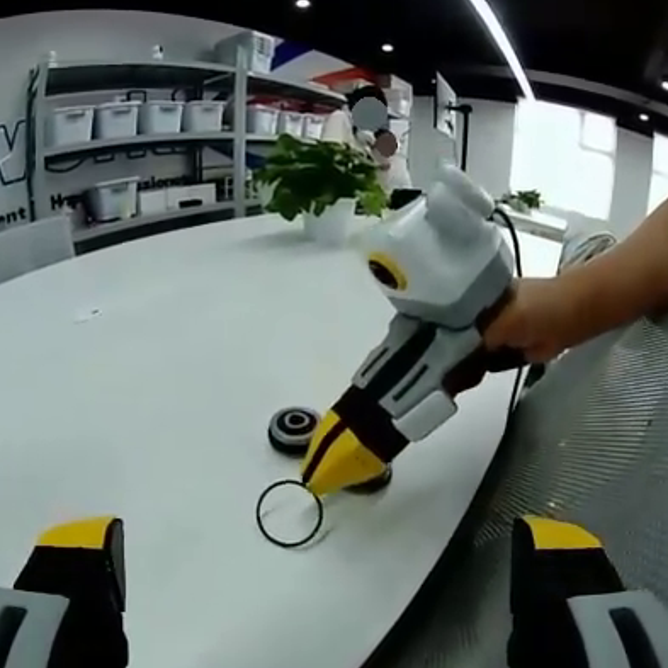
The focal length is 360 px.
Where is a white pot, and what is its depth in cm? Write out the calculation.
Location: (330, 226)
Edges: (303, 222), (354, 222)
Apparent size = 354 - 303 = 51 px
Physical size: about 14.0 cm
Depth = focal length * physical size / apparent size = 360 * 14.0 / 51 = 98.8 cm
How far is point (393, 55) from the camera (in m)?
3.533
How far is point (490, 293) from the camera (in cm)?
18.1
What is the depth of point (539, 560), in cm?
7.4
